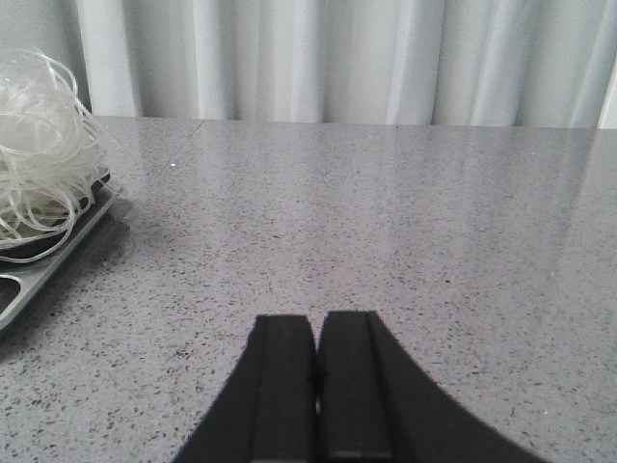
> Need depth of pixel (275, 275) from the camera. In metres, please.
Close to 0.313 m.
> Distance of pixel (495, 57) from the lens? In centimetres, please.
Around 66.0 cm.
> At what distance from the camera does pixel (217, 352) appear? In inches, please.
Approximately 9.7 in.
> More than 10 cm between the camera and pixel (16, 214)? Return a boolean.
true
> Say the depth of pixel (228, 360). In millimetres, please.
It's about 241 mm away.
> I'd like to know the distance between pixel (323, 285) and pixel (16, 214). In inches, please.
Close to 7.3 in.
